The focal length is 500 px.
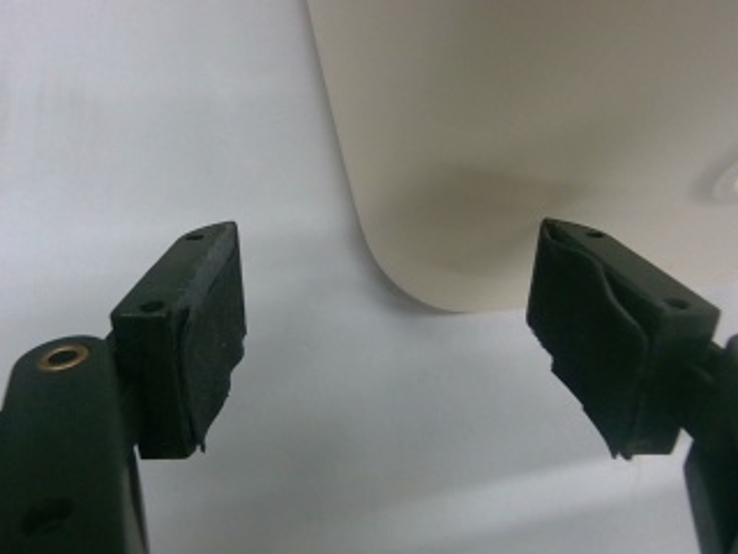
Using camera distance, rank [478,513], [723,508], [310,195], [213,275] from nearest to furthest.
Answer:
[723,508] → [213,275] → [478,513] → [310,195]

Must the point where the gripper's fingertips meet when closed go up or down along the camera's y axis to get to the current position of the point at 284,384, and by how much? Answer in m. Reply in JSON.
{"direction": "down", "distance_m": 0.036}

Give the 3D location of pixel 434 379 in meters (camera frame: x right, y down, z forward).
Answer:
(0.020, 0.032, 0.157)

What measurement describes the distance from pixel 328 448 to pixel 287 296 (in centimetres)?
4.8

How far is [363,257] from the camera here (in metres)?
0.169

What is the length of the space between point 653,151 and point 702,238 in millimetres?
38

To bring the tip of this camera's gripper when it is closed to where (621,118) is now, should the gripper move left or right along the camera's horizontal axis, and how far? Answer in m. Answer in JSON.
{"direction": "right", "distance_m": 0.038}

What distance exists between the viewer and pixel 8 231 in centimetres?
14.6

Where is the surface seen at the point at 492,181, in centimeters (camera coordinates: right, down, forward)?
(2.5, -2.0, 10.3)

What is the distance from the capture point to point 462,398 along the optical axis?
0.157 meters

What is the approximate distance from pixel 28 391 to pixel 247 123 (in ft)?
0.452

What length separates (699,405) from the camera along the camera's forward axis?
0.074 m

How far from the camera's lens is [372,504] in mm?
138

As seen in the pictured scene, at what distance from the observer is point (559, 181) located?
0.316ft

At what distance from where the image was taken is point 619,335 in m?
0.081

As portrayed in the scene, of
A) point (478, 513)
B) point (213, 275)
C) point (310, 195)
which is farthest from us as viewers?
point (310, 195)

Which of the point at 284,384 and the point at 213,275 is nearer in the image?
the point at 213,275

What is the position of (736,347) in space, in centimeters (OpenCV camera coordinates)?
(5.2, 1.0, 7.2)

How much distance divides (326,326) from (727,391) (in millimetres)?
108

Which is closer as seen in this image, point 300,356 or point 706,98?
point 706,98

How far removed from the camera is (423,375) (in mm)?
157

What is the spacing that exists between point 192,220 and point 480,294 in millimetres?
94

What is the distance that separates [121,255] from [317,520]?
9.7 cm

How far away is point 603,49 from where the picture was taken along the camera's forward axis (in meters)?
0.072

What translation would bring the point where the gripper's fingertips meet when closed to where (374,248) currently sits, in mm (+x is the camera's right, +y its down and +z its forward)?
(1, -5, 57)

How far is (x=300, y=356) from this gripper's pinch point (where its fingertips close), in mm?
56

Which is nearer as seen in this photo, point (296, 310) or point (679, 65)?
point (679, 65)
